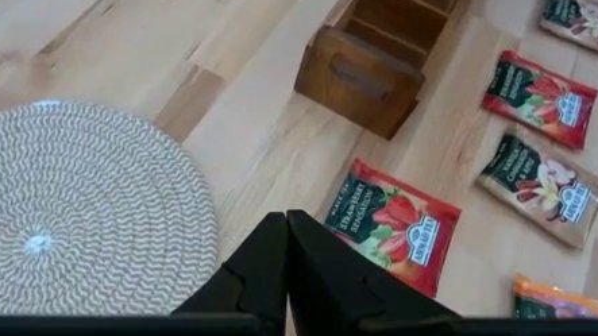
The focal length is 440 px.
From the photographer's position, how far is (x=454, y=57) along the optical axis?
1.184 feet

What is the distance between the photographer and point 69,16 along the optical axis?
31.3cm

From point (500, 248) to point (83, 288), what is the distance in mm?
252

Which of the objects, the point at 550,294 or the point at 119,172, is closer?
the point at 119,172

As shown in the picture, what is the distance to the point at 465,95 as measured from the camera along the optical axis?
34.5 centimetres

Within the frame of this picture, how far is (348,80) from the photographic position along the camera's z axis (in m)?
0.29

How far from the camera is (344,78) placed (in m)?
0.29

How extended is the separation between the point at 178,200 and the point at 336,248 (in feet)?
0.63

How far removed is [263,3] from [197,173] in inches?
6.50

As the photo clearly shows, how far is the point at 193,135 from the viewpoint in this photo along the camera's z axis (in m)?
0.29

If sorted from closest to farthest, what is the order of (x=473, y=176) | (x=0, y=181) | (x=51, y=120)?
(x=0, y=181) → (x=51, y=120) → (x=473, y=176)

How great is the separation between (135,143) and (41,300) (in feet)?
0.34

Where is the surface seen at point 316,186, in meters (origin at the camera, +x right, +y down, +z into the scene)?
(0.010, 0.012, 0.288)

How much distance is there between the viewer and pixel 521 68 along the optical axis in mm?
363

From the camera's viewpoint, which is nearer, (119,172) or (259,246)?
(259,246)

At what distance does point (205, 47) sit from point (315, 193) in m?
0.14

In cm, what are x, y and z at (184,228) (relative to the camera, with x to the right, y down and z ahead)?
(-6.8, 3.6, 25.3)

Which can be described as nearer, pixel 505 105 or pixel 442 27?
pixel 442 27

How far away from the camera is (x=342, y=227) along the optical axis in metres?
0.28

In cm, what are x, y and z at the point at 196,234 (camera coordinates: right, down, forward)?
(-6.1, 3.9, 25.3)

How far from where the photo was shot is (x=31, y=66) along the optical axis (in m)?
0.29

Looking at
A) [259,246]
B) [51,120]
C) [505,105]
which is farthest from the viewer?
[505,105]

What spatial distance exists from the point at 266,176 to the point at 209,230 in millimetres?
53
